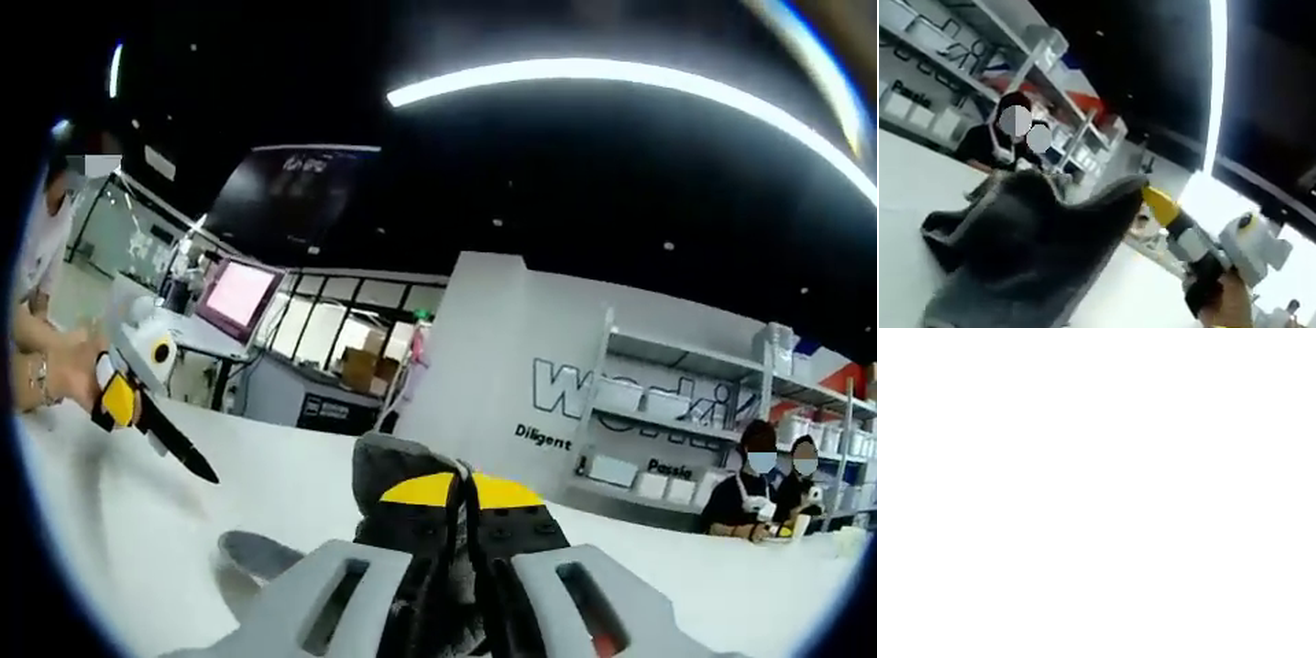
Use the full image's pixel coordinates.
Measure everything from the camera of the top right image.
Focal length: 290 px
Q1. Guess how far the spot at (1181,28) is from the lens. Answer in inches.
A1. 108 in or so.

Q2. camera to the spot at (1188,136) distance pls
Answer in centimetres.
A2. Roughly 513 cm.

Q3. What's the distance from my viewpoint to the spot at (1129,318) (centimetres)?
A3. Looks like 46 cm.

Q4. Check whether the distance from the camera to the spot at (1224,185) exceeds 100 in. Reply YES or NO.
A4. YES

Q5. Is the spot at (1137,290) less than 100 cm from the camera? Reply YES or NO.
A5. YES

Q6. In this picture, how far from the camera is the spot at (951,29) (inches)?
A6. It's 92 in away.

